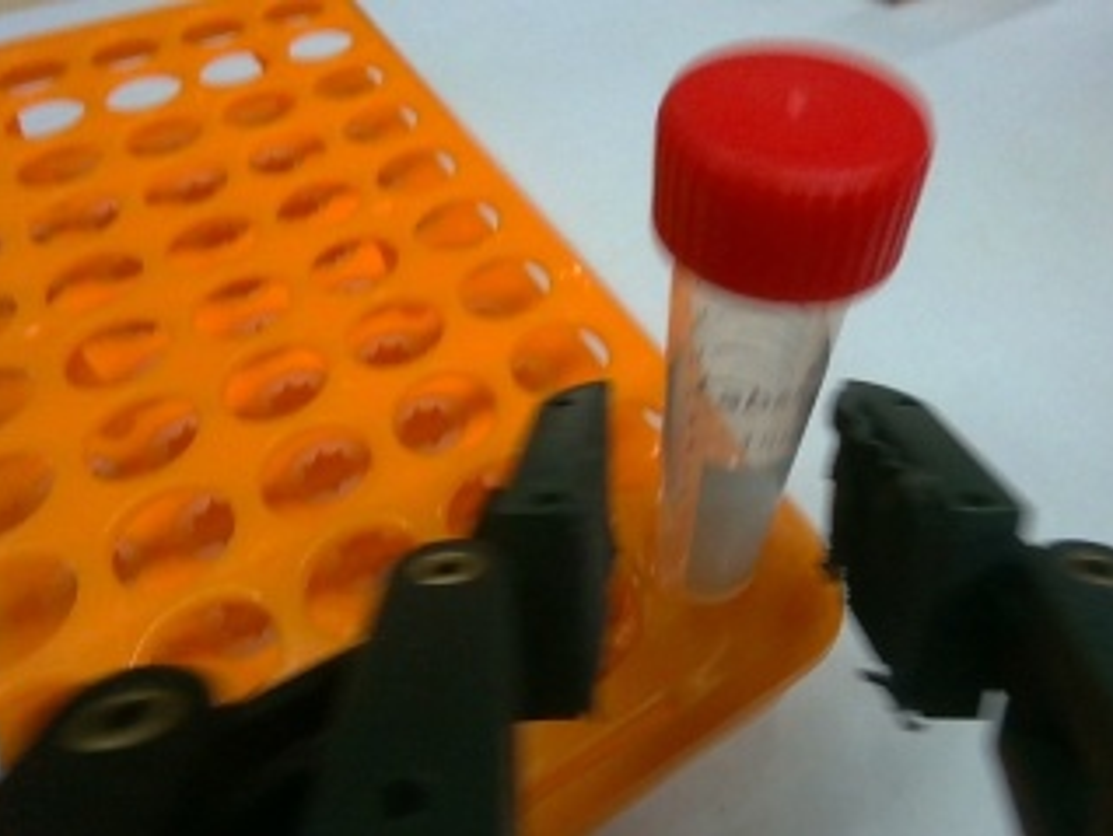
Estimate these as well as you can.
To grab the orange tray at (260,309), should the gripper move toward the left or right side of the image? Left.
Which side should I shove the orange tray at (260,309) from, right or left, so it slides out of the frame across the more distant side edge? Left.
Is the red cap at (792,131)'s pixel x-coordinate less than half the image width? No.
